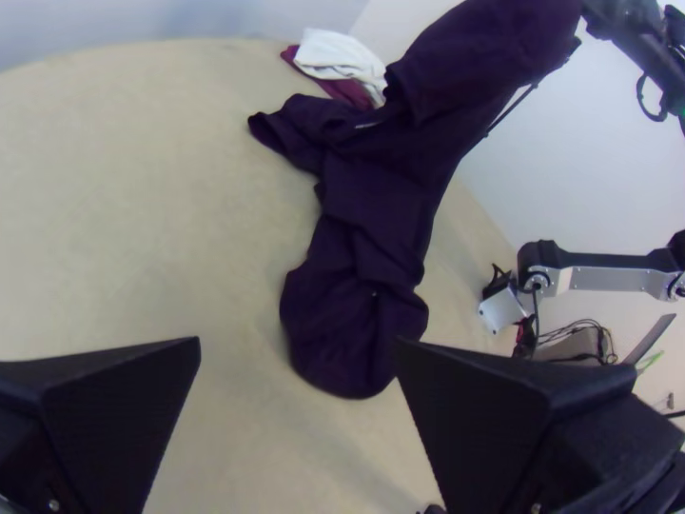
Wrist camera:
Q1. nearer the camera? the point at <447, 481> or the point at <477, 278>
A1. the point at <447, 481>

Q2. Tell me the distance from the viewpoint to the point at <328, 486>.
A2. 0.218 m

Q3. Measure the straight-line distance from the point at <328, 486> to the point at <320, 49>.
A3. 0.668 m

Q4. Distance, the point at <70, 64> to the point at <477, 278>?
A4. 0.700 m

Q5. how far is it the point at <447, 481> to the point at <264, 291>
A5. 0.235 m

Q6. Work out how far the point at <264, 291> is from the camera's viewpoint.
A6. 0.281 m

